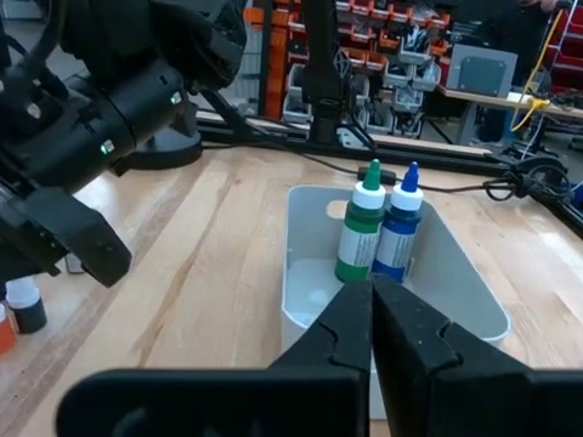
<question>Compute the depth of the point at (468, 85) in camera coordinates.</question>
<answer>About 202.5 cm</answer>
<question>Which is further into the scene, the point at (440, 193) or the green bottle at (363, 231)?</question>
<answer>The point at (440, 193)</answer>
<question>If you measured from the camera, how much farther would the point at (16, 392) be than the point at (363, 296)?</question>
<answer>About 17.1 cm</answer>
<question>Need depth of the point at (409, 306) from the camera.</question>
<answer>About 8.0 cm</answer>
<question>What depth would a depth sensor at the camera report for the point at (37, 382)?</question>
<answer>About 26.5 cm</answer>
